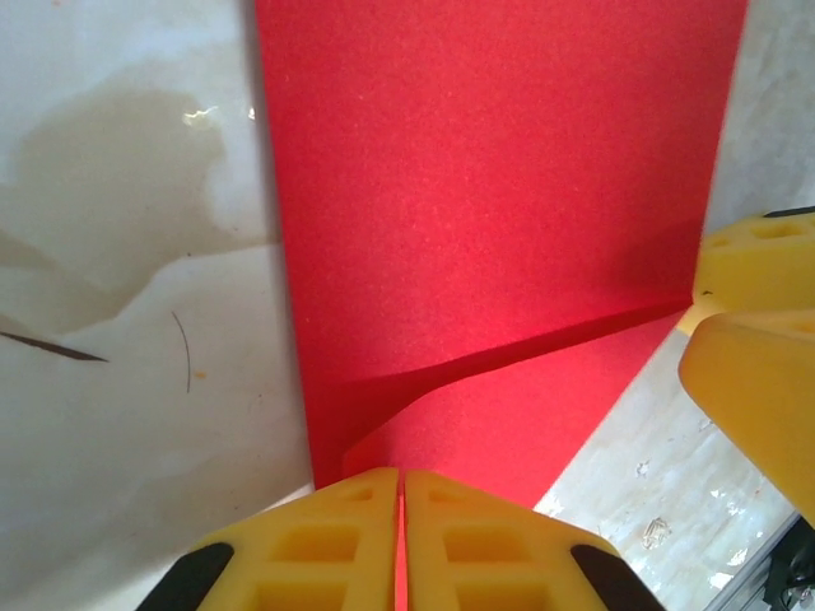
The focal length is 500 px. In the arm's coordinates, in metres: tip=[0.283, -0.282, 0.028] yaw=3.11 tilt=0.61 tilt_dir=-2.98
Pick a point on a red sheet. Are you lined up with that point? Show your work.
Red sheet: pixel (493, 166)
Going straight down, the gripper lands at: (370, 459)
Error right in the image ≈ 0.028 m
Error up in the image ≈ 0.057 m
Image right, in the arm's axes = (cos(yaw), sin(yaw)) = (cos(3.11), sin(3.11)) = (-1.000, 0.032)
Image up, in the arm's axes = (-sin(yaw), cos(yaw)) = (-0.032, -1.000)
Move = error right × image right + error up × image up = 0.028 × (-1.000, 0.032) + 0.057 × (-0.032, -1.000) = (-0.030, -0.056) m
Goal = tip + move = (0.283, -0.282) + (-0.030, -0.056) = (0.253, -0.338) m
Length of the move = √((-0.030)² + (-0.056)²) = 0.064 m
Lined up (within 0.02 m)? 0.064 ≥ 0.02, so no
